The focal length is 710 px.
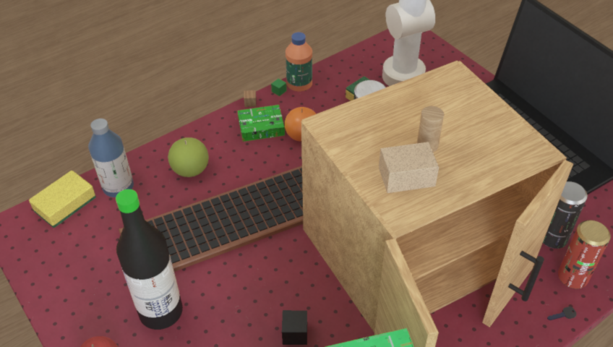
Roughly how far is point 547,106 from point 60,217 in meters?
1.017

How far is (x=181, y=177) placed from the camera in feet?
4.721

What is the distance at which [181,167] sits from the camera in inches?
54.83

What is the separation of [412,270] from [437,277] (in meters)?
0.172

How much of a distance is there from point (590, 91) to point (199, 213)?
0.803 meters

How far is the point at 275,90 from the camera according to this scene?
5.243 feet

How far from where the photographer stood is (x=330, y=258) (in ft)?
4.140

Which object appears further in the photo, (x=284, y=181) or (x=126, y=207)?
(x=284, y=181)

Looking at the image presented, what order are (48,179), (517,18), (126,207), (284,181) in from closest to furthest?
(126,207) < (284,181) < (517,18) < (48,179)

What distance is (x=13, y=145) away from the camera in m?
2.591

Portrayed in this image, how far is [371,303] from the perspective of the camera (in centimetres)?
115.4

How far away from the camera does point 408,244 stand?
114.2cm

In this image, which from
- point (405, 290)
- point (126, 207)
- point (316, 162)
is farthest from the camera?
point (316, 162)

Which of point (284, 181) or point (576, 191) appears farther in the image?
point (284, 181)

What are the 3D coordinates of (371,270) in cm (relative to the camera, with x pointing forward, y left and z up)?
(110.2, -10.0, -15.0)

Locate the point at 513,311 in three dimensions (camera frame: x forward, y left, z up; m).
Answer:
(1.222, -0.356, -0.237)

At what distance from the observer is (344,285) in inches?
49.18

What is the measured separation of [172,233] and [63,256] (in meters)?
0.203

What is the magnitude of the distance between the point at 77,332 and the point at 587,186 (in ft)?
3.243

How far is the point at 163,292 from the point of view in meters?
1.137

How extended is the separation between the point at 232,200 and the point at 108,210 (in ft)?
0.798

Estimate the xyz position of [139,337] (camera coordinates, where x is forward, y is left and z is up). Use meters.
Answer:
(1.194, 0.281, -0.276)

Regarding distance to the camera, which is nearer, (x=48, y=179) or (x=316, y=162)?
(x=316, y=162)
